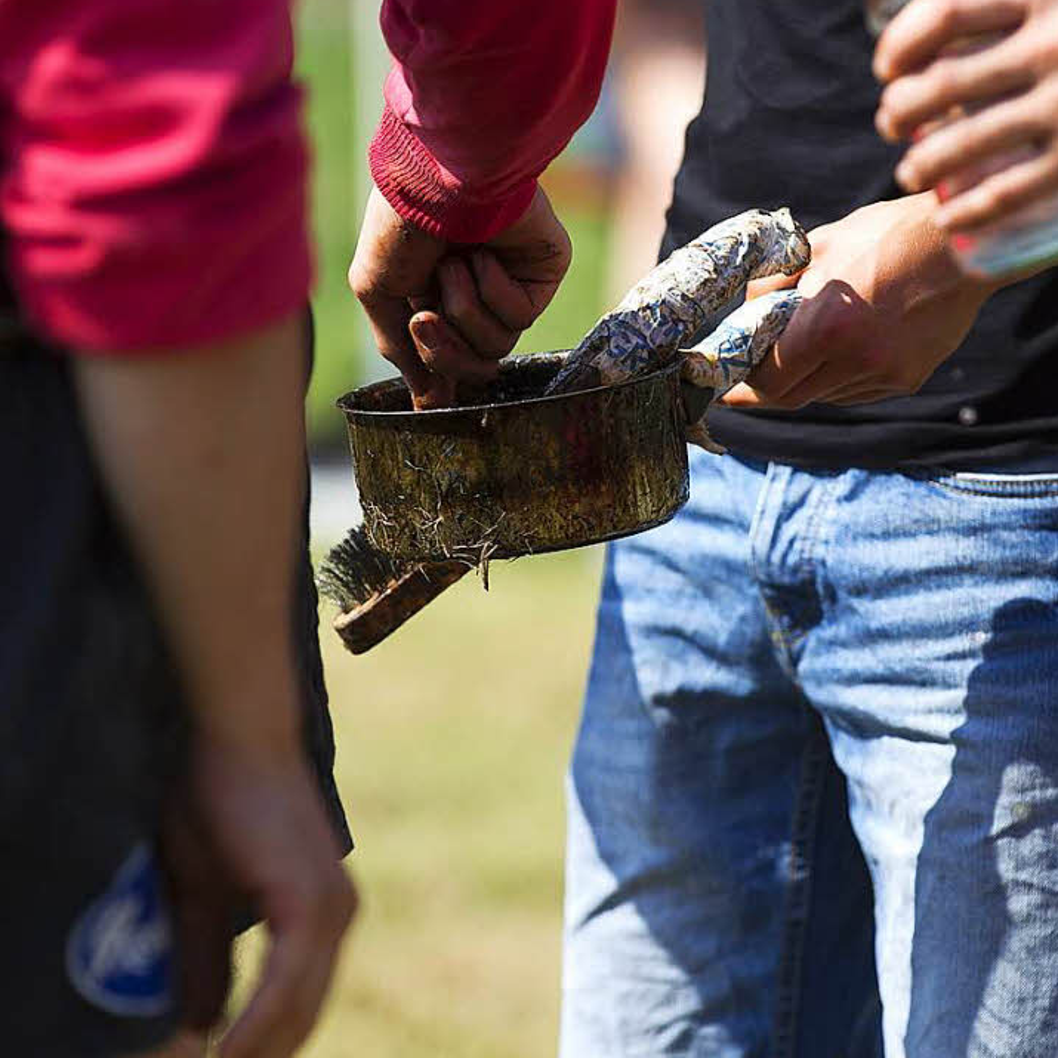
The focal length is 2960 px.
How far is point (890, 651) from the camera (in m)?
1.645
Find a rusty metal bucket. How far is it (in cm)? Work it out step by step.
Location: (518, 463)
Endpoints: (354, 478), (684, 450)
Apparent size = sqrt((684 - 354)**2 + (478 - 450)**2) = 331 px
Physical size ~ 17.0 cm
Depth = focal length * physical size / apparent size = 2960 * 17.0 / 331 = 152.0 cm
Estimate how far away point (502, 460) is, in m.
1.504
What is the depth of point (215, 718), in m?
1.202
